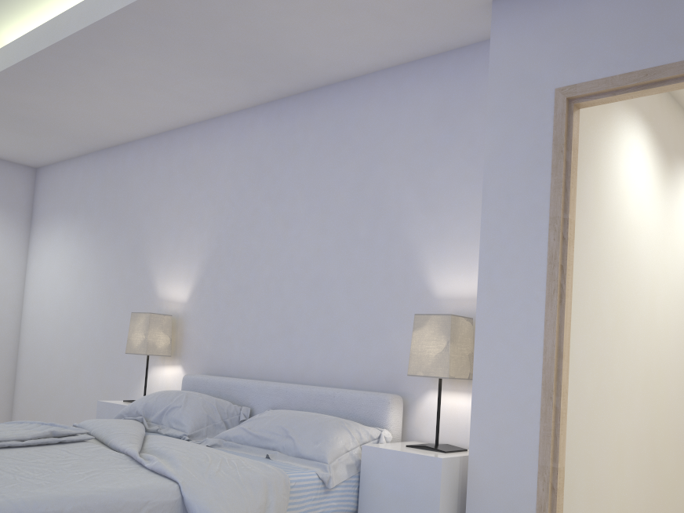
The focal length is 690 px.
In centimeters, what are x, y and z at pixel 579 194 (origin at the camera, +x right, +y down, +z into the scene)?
(95, -25, 286)

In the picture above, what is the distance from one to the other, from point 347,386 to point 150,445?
1105 mm

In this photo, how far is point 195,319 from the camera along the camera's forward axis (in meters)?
4.46

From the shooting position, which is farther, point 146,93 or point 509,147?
point 146,93

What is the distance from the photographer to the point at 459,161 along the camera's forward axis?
336cm

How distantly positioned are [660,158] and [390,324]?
5.46 feet

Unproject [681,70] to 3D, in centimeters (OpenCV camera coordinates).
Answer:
(116, -63, 248)

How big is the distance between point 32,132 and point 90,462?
351cm

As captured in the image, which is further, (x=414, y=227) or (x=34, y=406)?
(x=34, y=406)

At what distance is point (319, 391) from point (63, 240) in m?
3.28

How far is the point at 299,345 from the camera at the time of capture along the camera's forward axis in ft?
12.6

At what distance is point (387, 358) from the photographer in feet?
11.3

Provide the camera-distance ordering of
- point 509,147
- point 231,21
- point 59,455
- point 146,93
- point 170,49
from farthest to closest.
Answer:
point 146,93
point 170,49
point 231,21
point 509,147
point 59,455

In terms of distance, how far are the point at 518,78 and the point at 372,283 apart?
48.2 inches

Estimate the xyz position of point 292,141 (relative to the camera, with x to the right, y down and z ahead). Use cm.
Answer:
(-29, -67, 412)

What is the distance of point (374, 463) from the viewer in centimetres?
289

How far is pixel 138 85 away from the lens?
417 centimetres

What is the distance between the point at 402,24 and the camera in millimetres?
3275

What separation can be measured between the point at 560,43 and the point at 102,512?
7.74 feet

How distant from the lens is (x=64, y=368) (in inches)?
214

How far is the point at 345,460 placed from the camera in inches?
115

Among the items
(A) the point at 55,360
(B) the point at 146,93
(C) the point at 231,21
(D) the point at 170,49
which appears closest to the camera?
(C) the point at 231,21

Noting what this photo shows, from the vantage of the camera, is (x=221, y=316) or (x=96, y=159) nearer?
(x=221, y=316)
